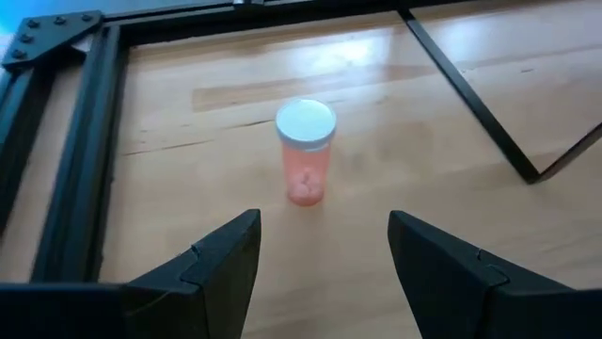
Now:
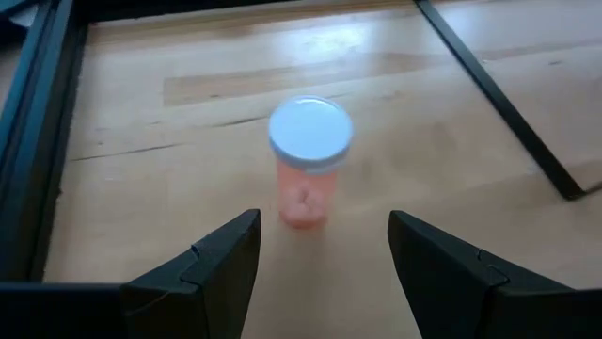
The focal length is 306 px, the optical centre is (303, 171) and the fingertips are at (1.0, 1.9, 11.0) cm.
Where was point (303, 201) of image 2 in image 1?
[304, 183]
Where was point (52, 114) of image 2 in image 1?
[107, 119]
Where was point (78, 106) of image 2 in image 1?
[124, 113]
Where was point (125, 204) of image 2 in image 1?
[165, 188]
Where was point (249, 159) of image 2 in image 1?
[262, 152]
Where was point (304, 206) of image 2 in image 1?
[305, 187]
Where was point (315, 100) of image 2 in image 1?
[312, 100]
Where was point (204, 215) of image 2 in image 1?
[227, 196]
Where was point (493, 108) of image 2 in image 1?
[469, 110]
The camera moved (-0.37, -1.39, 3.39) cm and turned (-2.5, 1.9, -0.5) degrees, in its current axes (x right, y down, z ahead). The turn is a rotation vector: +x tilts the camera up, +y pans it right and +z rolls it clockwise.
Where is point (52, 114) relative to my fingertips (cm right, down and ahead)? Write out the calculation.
Match in image 1: (107, 119)
Lens distortion: small
Corrected for the turn = (107, 119) rotated by (2.5, -1.9, 0.5) degrees = (91, 102)
Parallax in x = 91 - 52 = 39 px
Pixels from centre = 91 - 303 = -212 px
Depth = (focal length × move right - pixels from centre × move ahead) / parallax = (306 × (-0.37) - (-212) × 3.39) / 39 = (-113.22 - (-718.68)) / 39 = 605.46 / 39 = 15.5 cm
Right of the camera ≈ -12.9 cm
Down from the camera ≈ -3.0 cm
Offset = (right, down, depth) - fingertips = (-12.9, -3.0, 15.5) - (1.0, 1.9, 11.0) = (-13.9, -4.9, 4.5) cm
Between the fingers? no
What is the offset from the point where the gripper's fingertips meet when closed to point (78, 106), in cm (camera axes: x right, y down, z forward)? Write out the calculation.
Match in image 1: (124, 113)
Lens distortion: small
Corrected for the turn = (124, 113) rotated by (2.5, -1.9, 0.5) degrees = (109, 96)
Parallax in x = 109 - 78 = 31 px
Pixels from centre = 109 - 303 = -194 px
Depth = (focal length × move right - pixels from centre × move ahead) / parallax = (306 × (-0.37) - (-194) × 3.39) / 31 = (-113.22 - (-657.66)) / 31 = 544.44 / 31 = 17.6 cm
Right of the camera ≈ -13.1 cm
Down from the camera ≈ -3.8 cm
Offset = (right, down, depth) - fingertips = (-13.1, -3.8, 17.6) - (1.0, 1.9, 11.0) = (-14.1, -5.7, 6.6) cm
Between the fingers? no
